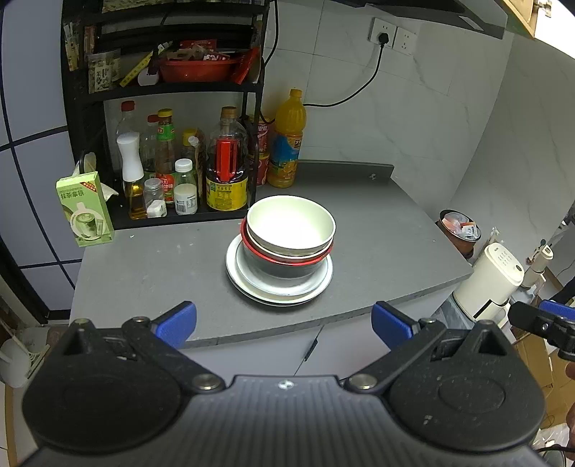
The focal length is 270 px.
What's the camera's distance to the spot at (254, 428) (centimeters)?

4.5cm

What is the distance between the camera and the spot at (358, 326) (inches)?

23.4in

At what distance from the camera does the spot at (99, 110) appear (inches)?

19.1in

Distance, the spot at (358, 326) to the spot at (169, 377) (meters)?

0.596m

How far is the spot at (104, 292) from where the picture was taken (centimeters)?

42.8cm

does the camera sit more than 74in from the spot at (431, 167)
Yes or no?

no

